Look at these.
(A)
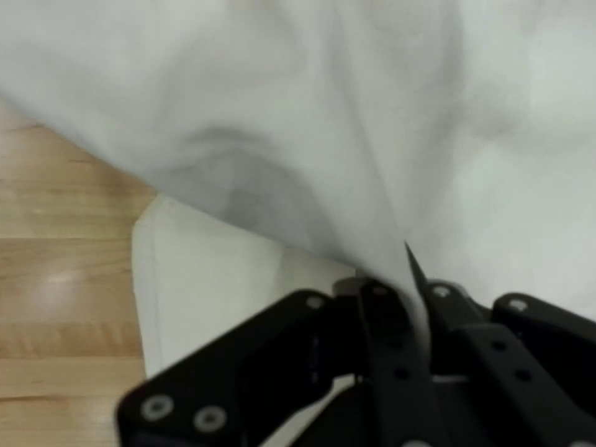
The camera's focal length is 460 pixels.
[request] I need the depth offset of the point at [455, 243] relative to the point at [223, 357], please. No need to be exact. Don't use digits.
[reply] Eleven centimetres
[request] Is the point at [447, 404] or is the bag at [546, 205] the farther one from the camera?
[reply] The bag at [546, 205]
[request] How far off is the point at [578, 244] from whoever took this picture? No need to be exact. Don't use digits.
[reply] Twenty-one centimetres
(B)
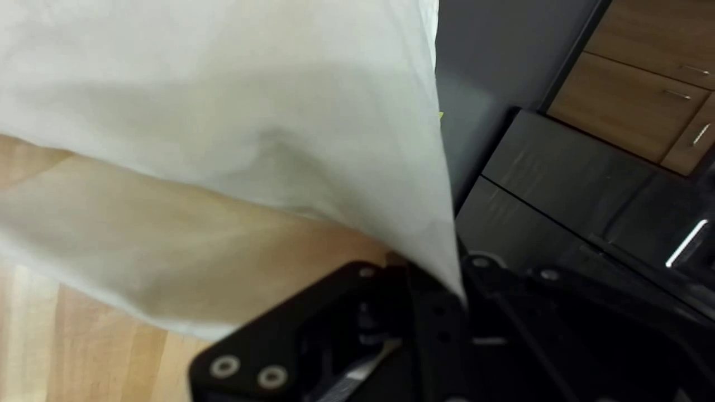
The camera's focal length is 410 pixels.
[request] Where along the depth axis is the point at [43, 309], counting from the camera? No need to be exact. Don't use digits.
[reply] Twenty-seven centimetres
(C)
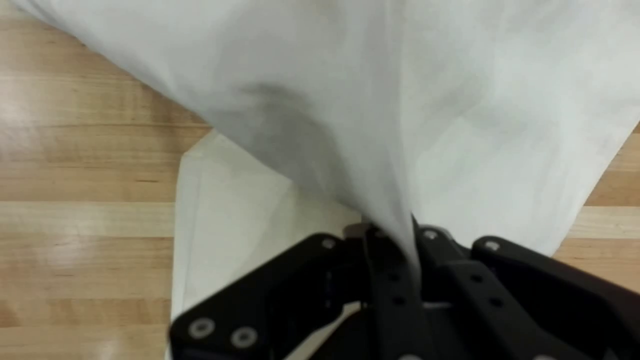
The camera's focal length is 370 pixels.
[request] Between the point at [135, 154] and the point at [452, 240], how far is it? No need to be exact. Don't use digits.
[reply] Eighteen centimetres
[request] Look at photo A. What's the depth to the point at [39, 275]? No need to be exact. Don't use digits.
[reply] Twenty-four centimetres
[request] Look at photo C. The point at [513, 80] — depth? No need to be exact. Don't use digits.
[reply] Twenty centimetres
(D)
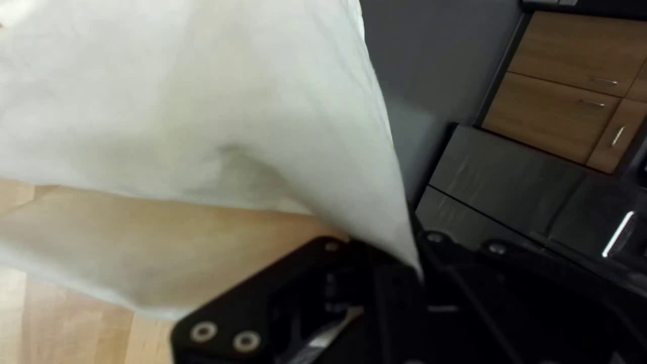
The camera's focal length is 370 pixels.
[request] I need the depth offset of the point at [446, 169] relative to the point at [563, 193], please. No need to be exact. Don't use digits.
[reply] Forty-two centimetres
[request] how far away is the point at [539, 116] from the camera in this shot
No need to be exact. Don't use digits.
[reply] One hundred eighty-nine centimetres
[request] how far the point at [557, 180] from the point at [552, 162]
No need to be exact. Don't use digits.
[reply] Nine centimetres
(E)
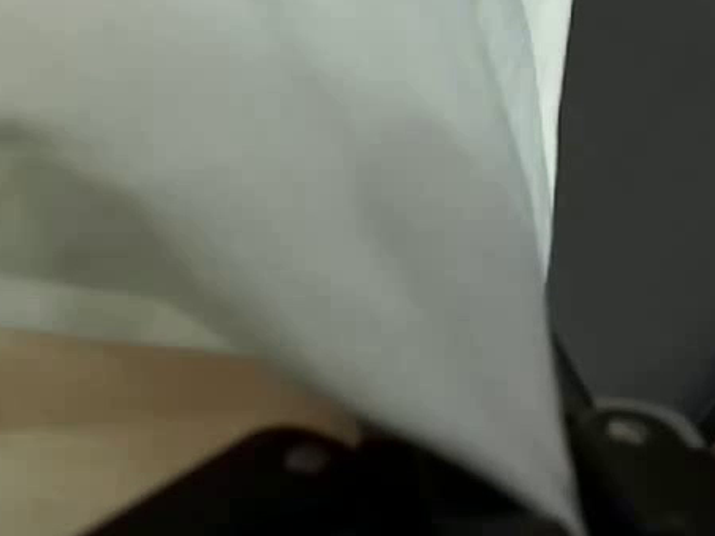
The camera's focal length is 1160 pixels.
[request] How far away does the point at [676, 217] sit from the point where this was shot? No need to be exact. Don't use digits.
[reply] One hundred ninety-three centimetres
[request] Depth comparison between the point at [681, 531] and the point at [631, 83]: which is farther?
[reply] The point at [631, 83]
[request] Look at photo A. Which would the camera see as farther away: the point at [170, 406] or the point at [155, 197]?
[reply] The point at [155, 197]
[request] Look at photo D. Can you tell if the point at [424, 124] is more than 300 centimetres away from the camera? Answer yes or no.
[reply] No
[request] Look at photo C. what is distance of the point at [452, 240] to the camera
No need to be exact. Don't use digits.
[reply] Twelve centimetres
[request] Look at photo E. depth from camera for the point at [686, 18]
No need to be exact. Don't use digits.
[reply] One hundred seventy-one centimetres
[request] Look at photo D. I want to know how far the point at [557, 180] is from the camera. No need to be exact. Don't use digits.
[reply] One hundred sixty-nine centimetres
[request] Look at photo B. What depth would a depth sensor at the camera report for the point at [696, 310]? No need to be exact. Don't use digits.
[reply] One hundred forty-seven centimetres
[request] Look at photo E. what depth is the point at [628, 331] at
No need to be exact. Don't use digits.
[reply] Two hundred centimetres
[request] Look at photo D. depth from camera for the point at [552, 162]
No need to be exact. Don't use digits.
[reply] One hundred seventy-two centimetres
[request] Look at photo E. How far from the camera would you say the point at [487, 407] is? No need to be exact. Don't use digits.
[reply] Thirteen centimetres
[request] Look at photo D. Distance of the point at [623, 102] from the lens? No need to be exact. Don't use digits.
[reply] One hundred sixty-five centimetres
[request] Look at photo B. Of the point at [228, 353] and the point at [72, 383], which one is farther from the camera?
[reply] The point at [72, 383]
